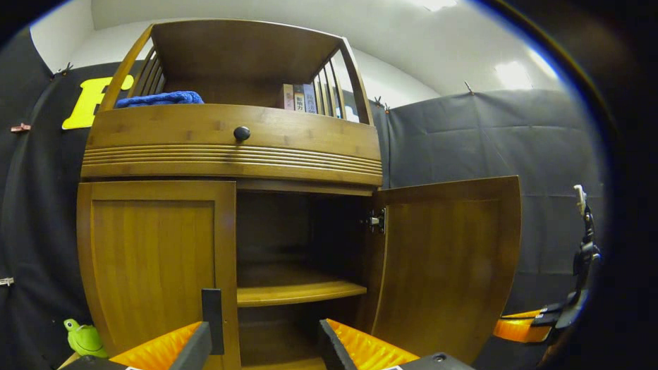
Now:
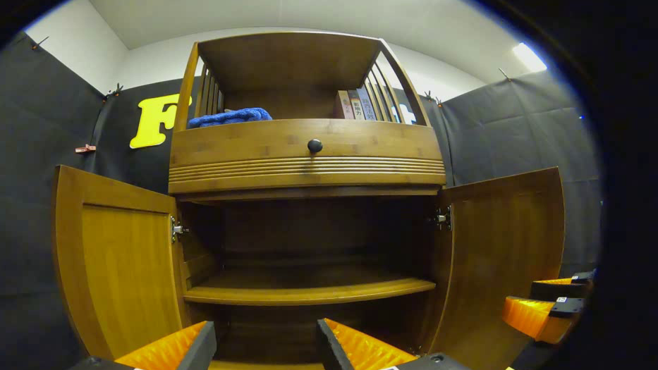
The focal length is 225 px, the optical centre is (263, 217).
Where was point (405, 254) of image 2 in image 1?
[333, 255]
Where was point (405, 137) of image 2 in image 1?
[344, 134]
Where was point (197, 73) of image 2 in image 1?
[143, 54]
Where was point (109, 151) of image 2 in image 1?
[42, 132]
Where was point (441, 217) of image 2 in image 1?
[374, 219]
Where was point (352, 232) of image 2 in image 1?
[278, 231]
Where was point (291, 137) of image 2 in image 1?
[218, 123]
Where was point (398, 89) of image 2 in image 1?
[347, 90]
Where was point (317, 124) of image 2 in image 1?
[249, 111]
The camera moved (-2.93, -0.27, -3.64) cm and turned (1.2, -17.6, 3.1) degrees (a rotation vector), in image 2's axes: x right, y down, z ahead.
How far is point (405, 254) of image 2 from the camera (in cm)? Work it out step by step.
Same point in image 1: (333, 255)
Lens distortion: too large to triangulate
Depth by eye ≈ 52.3 cm
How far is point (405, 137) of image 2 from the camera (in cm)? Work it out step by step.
Same point in image 1: (344, 134)
Lens distortion: too large to triangulate
Depth by eye ≈ 37.2 cm
